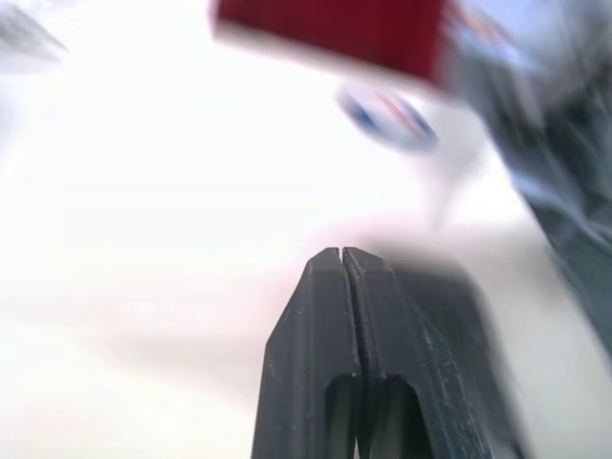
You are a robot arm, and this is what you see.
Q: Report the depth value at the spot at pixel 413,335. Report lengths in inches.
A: 2.5 in from the camera.
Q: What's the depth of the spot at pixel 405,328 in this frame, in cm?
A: 6.4 cm, roughly.
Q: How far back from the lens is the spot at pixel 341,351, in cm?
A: About 6.1 cm.
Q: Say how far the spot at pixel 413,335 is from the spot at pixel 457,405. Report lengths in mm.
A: Around 12 mm.
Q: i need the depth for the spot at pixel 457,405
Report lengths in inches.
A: Depth: 2.2 in.
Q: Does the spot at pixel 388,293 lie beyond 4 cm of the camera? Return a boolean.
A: True
